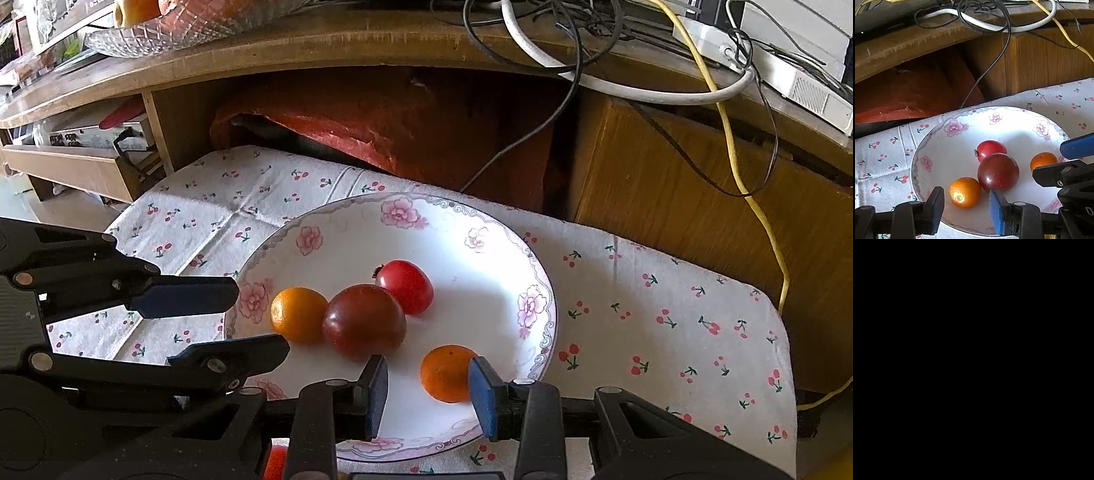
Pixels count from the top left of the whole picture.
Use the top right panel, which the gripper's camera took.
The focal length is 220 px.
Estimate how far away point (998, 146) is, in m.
0.244
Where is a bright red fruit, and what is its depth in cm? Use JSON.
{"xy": [990, 149], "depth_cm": 24.1}
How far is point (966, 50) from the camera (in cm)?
49.6
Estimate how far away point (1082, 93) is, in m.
0.329
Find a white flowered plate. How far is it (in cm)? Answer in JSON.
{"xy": [935, 137], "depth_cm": 27.3}
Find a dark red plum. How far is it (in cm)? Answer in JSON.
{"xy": [998, 171], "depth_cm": 20.6}
